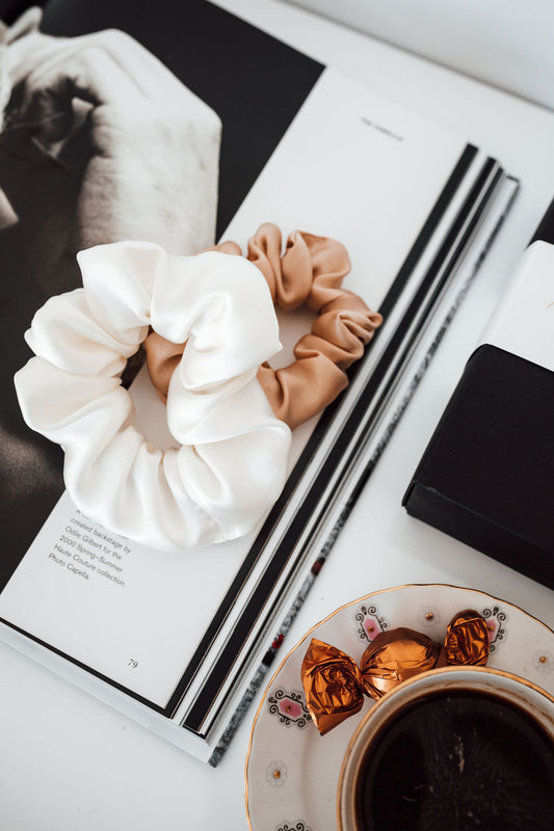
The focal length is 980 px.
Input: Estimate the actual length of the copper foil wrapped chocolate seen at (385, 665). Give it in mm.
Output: 68 millimeters
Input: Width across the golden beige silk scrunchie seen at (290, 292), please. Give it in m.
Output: 0.093 meters
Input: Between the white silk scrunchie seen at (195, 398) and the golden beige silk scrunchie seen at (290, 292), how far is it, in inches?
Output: 2.6 inches
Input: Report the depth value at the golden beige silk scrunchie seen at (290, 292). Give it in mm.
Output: 393 millimeters
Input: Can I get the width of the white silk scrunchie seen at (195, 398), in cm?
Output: 11.6 centimeters
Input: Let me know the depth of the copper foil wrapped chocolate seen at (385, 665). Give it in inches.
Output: 13.4 inches
